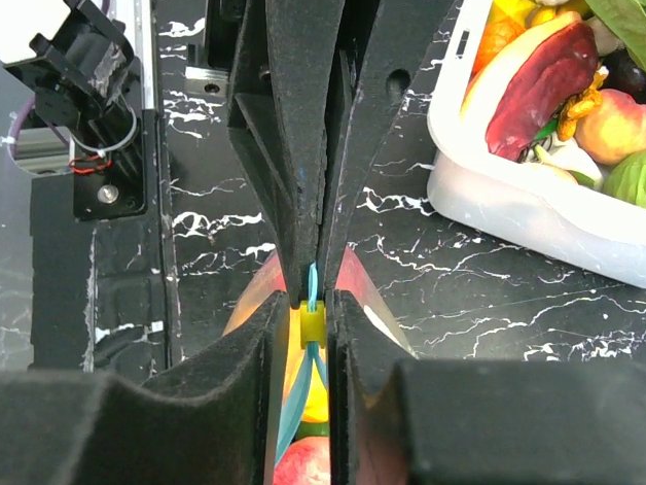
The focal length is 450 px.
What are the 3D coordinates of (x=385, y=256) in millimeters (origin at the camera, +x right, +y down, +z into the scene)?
(63, 14, 448)

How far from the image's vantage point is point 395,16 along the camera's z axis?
0.120 meters

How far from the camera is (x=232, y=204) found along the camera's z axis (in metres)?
0.460

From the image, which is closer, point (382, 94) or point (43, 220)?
point (382, 94)

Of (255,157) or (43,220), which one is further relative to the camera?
(43,220)

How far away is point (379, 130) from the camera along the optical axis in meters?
0.139

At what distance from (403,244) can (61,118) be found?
1.093 ft

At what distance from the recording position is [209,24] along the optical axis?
0.158 metres

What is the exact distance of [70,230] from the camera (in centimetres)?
44.1

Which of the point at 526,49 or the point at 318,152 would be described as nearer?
the point at 318,152

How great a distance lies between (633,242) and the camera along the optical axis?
0.335m

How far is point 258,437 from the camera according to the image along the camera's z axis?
0.084 meters

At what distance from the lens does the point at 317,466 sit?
233mm

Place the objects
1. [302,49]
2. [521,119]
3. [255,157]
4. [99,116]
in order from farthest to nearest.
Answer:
[521,119], [99,116], [255,157], [302,49]

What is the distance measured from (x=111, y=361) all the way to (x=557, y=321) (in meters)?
0.423

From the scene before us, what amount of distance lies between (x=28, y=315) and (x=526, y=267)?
0.482 meters

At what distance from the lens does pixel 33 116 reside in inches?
19.09

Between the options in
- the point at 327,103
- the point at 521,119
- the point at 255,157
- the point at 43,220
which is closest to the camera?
the point at 327,103

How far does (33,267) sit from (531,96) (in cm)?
50.2

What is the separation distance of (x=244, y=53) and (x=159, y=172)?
352 millimetres

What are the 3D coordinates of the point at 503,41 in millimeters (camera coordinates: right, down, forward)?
(187, -208, 457)

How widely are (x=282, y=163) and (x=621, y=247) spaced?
343 millimetres

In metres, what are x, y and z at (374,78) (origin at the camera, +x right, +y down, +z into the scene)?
(0.015, -0.048, 0.130)
